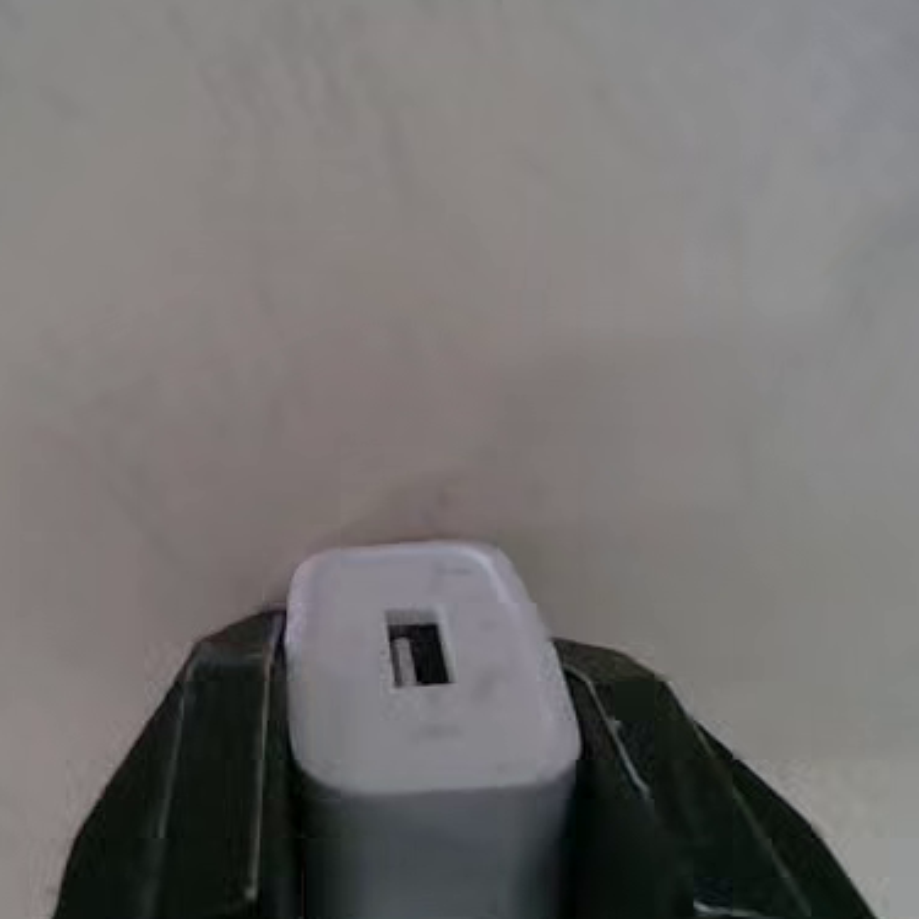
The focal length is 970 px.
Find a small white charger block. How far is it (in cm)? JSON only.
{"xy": [434, 736], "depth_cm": 7.3}
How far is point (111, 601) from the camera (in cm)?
10.6
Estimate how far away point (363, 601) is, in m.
0.09
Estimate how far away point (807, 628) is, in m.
0.11
